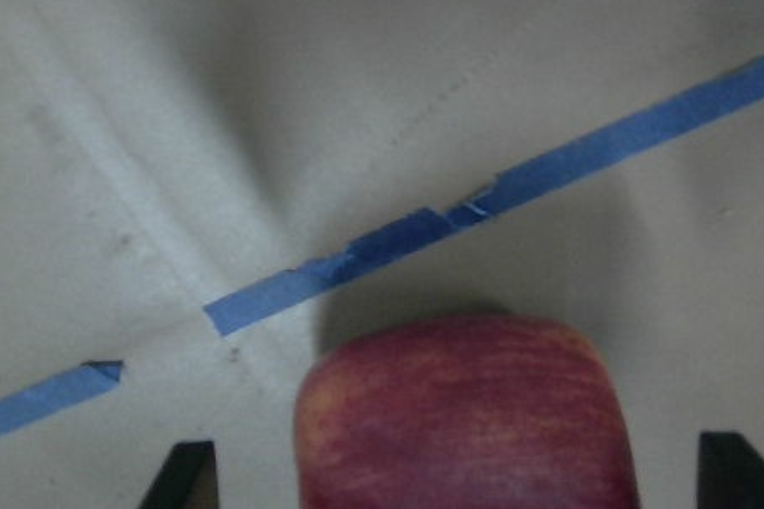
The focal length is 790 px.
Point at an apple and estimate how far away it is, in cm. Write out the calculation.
Pixel: (464, 450)
Endpoints: (296, 445), (629, 445)
Size in the image = 629 - 296 = 333 px
Real size ≈ 6.7 cm
Depth = focal length · real size / size in the image = 790 · 6.7 / 333 = 15.9 cm
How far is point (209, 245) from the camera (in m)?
0.177
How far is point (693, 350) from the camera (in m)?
0.201
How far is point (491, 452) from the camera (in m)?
0.148
